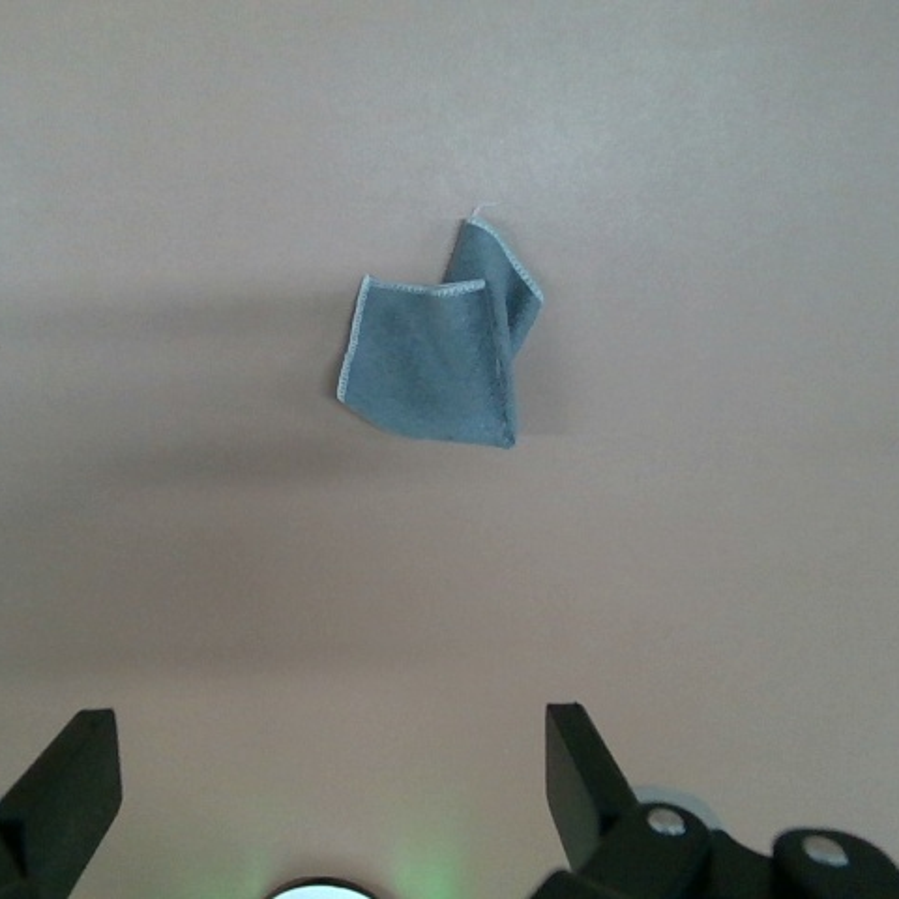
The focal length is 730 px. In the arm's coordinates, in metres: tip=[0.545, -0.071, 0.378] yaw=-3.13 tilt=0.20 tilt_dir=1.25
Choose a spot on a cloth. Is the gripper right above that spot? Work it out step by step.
Cloth: at (427, 364)
Where the gripper would land: (396, 384)
Gap right in the image ≈ 0.022 m
Gap up in the image ≈ 0.015 m
Image right, in the arm's axes = (cos(yaw), sin(yaw)) = (cos(-3.13), sin(-3.13)) = (-1.000, -0.012)
Image up, in the arm's axes = (-sin(yaw), cos(yaw)) = (0.012, -1.000)
Move = gap right × image right + gap up × image up = 0.022 × (-1.000, -0.012) + 0.015 × (0.012, -1.000) = (-0.022, -0.015) m
Goal = tip + move = (0.545, -0.071) + (-0.022, -0.015) = (0.523, -0.086) m
Distance to move = √((-0.022)² + (-0.015)²) = 0.027 m
Lined up (within 0.02 m)? 0.027 ≥ 0.02, so no
